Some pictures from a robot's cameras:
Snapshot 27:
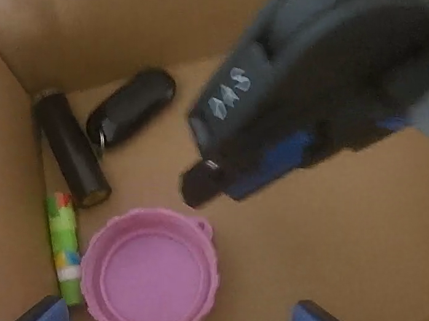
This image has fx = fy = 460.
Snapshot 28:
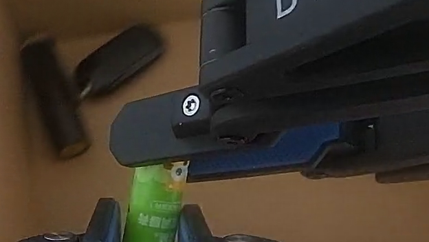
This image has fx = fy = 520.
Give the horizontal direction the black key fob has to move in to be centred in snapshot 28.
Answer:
right
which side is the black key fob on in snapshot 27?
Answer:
left
